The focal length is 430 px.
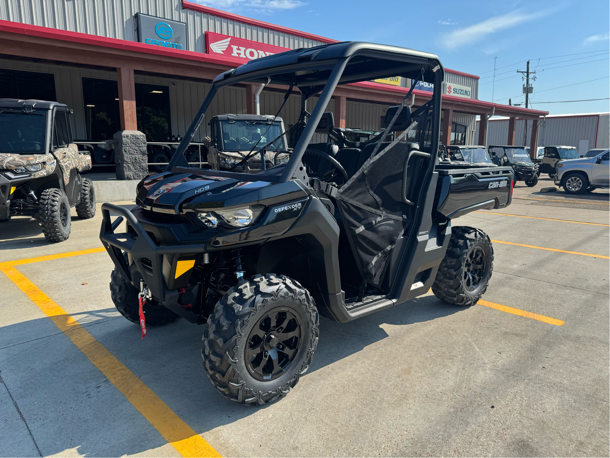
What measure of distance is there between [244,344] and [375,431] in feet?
2.85

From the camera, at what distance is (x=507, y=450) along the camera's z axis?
2225 millimetres

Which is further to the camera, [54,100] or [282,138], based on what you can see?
[54,100]

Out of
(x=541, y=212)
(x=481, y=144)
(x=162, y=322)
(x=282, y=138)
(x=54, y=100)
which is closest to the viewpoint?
(x=282, y=138)

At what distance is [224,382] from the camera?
237 cm

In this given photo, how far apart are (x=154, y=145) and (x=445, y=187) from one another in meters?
14.4

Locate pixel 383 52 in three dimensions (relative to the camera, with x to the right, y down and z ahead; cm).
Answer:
(53, -118, 286)

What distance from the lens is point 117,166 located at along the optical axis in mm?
11570

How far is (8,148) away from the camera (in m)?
6.83

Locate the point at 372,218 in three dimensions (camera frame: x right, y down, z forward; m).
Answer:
(0.48, -0.08, 3.07)

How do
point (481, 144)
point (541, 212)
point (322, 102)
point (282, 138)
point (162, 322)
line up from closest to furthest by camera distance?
point (322, 102) < point (282, 138) < point (162, 322) < point (541, 212) < point (481, 144)

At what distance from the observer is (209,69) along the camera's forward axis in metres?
12.9

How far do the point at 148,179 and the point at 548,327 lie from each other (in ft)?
11.7

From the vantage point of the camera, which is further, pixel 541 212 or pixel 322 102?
pixel 541 212

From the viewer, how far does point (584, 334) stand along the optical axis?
3635 mm

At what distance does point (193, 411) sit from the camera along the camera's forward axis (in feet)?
8.38

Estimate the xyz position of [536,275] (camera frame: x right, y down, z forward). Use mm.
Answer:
(2877, 576, 5316)

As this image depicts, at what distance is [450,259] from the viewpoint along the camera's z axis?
12.9 feet

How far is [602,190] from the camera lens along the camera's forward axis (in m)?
17.7

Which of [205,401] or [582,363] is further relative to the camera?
[582,363]

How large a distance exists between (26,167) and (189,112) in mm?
12138

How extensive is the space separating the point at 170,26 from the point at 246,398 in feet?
53.2

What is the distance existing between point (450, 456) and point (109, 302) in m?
3.43
